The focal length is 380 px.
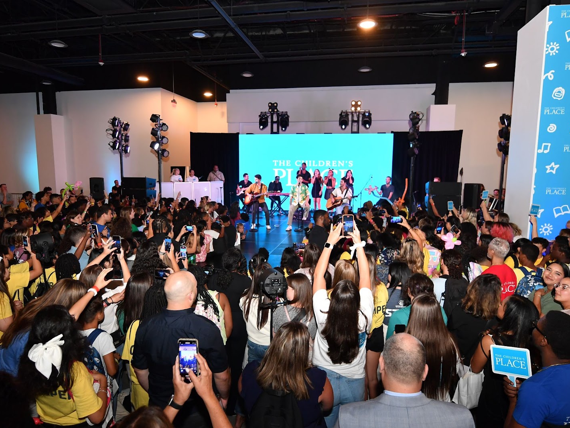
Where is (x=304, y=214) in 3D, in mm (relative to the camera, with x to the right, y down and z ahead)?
(615, 17, 11752)

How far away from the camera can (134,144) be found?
14.9 metres

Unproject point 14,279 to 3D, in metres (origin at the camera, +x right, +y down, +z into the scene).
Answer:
(-2.22, 0.54, 3.20)

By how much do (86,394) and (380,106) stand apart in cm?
1384

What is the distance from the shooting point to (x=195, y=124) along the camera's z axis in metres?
17.6

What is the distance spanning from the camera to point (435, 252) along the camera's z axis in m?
4.03

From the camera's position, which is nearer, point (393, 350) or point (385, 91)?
point (393, 350)

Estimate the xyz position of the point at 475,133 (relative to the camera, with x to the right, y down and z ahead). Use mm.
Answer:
(6861, -2901, 13502)

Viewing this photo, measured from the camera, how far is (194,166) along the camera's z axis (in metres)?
15.3

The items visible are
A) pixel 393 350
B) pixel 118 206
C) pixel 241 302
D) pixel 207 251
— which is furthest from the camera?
pixel 118 206

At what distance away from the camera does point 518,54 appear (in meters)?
6.73

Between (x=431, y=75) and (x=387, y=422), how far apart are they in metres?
14.1

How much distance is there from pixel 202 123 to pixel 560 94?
14728mm

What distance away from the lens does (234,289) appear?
3117 mm

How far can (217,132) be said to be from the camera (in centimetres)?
1780

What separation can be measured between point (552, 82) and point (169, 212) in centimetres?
666

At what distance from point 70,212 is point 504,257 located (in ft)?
18.2

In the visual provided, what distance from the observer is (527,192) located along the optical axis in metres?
6.06

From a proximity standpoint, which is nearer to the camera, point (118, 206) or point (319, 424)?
point (319, 424)

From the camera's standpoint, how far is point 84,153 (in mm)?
15378

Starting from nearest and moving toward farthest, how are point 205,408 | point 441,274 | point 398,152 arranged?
point 205,408
point 441,274
point 398,152

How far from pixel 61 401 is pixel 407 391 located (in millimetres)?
1639
